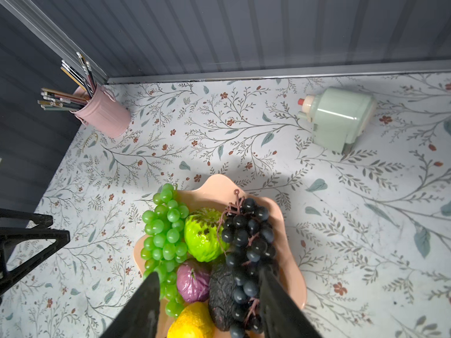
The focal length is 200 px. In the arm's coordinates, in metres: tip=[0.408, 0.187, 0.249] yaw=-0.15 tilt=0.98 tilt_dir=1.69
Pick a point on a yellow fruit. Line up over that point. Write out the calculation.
Yellow fruit: at (191, 330)
Going straight down, the gripper lands at: (271, 280)
Error right in the image ≈ -0.095 m
Error up in the image ≈ -0.052 m
Image right, in the arm's axes = (cos(yaw), sin(yaw)) = (cos(-0.15), sin(-0.15)) = (0.989, -0.149)
Image up, in the arm's axes = (-sin(yaw), cos(yaw)) = (0.149, 0.989)
Move = error right * image right + error up * image up = -0.095 * (0.989, -0.149) + (-0.052) * (0.149, 0.989) = (-0.102, -0.037) m
New position = tip + move = (0.408, 0.187) + (-0.102, -0.037) = (0.306, 0.150) m
Distance to move = sqrt((-0.102)^2 + (-0.037)^2) = 0.109 m
Lined up before the move (within 0.02 m)? 0.109 >= 0.02, so no
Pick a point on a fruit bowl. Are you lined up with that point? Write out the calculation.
Fruit bowl: at (214, 194)
Going straight down, the gripper lands at: (271, 280)
Error right in the image ≈ -0.074 m
Error up in the image ≈ 0.121 m
Image right, in the arm's axes = (cos(yaw), sin(yaw)) = (cos(-0.15), sin(-0.15)) = (0.989, -0.149)
Image up, in the arm's axes = (-sin(yaw), cos(yaw)) = (0.149, 0.989)
Move = error right * image right + error up * image up = -0.074 * (0.989, -0.149) + 0.121 * (0.149, 0.989) = (-0.055, 0.131) m
New position = tip + move = (0.408, 0.187) + (-0.055, 0.131) = (0.353, 0.318) m
Distance to move = sqrt((-0.055)^2 + 0.131^2) = 0.142 m
Lined up (within 0.02 m)? 0.142 >= 0.02, so no
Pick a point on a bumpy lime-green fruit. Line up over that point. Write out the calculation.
Bumpy lime-green fruit: at (201, 225)
Going straight down, the gripper lands at: (271, 280)
Error right in the image ≈ -0.083 m
Error up in the image ≈ 0.065 m
Image right, in the arm's axes = (cos(yaw), sin(yaw)) = (cos(-0.15), sin(-0.15)) = (0.989, -0.149)
Image up, in the arm's axes = (-sin(yaw), cos(yaw)) = (0.149, 0.989)
Move = error right * image right + error up * image up = -0.083 * (0.989, -0.149) + 0.065 * (0.149, 0.989) = (-0.072, 0.077) m
New position = tip + move = (0.408, 0.187) + (-0.072, 0.077) = (0.336, 0.264) m
Distance to move = sqrt((-0.072)^2 + 0.077^2) = 0.105 m
Lined up before the move (within 0.02 m)? 0.105 >= 0.02, so no
